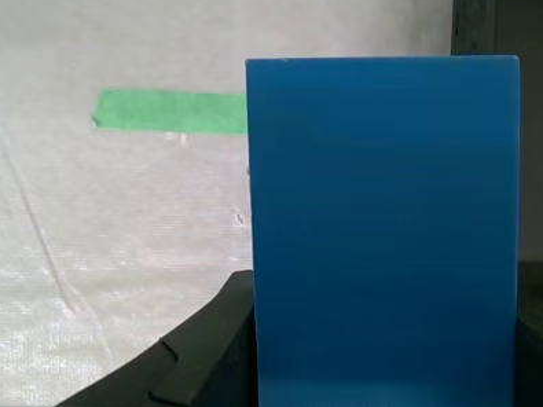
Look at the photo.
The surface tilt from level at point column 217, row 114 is 0 degrees.
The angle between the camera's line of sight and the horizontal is 86 degrees.
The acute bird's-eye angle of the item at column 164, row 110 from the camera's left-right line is 2 degrees.
